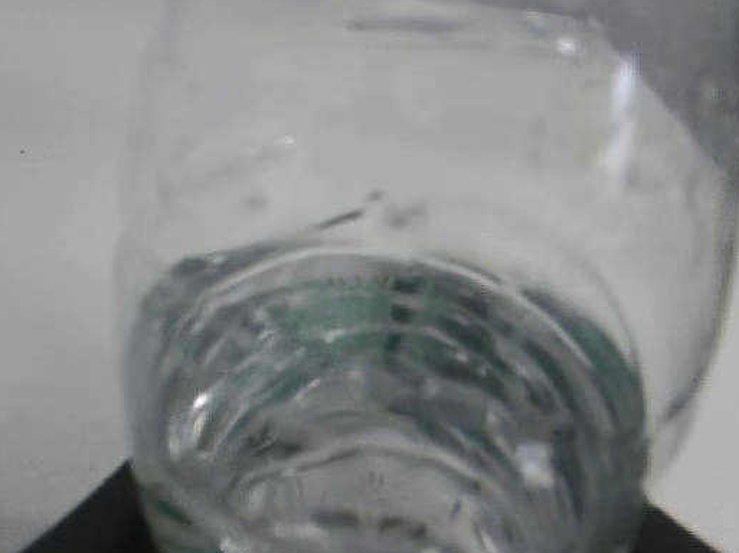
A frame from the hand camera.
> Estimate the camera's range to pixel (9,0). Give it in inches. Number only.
16
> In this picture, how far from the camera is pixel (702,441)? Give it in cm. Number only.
21
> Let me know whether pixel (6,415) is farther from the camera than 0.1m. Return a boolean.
true
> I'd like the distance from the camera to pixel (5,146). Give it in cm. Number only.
27
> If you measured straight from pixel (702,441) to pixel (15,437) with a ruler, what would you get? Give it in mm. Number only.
183
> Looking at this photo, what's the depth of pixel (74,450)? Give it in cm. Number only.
17
